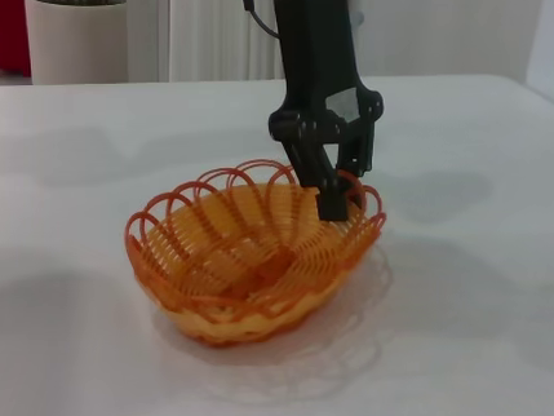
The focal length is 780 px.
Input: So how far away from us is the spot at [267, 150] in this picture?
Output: 68.1 centimetres
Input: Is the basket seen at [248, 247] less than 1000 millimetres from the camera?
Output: yes
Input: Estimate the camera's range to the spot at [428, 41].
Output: 121.5 centimetres
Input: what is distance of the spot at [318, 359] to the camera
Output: 41.6 centimetres
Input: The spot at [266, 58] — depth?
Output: 172.9 centimetres
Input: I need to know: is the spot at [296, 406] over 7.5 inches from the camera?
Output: yes
